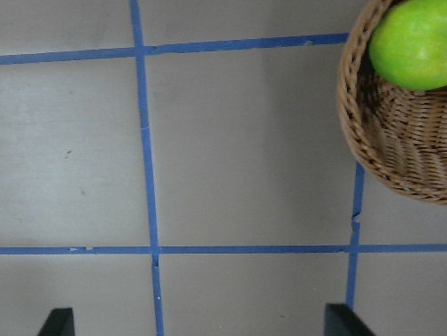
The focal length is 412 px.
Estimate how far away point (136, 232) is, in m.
0.51
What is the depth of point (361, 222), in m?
0.47
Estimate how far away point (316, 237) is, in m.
0.48
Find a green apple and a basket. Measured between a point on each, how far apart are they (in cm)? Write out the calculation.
Green apple: pixel (416, 42), depth ≈ 33.8 cm
Basket: pixel (402, 149), depth ≈ 42.0 cm
Gap across the image ≈ 9.2 cm
Depth gap = 42.0 − 33.8 = 8.2 cm
Distance = √(gap across the image² + depth gap²) = √(9.2² + 8.2²) = 12.3 cm
